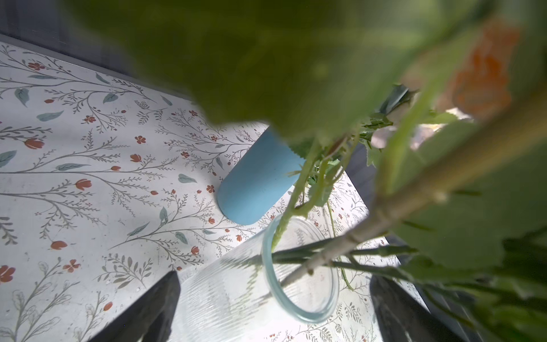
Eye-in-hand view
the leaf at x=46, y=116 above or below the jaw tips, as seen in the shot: Above.
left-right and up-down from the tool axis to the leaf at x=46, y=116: Left: 31.5 cm, up: 3.1 cm.
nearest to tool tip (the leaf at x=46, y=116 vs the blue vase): The blue vase.
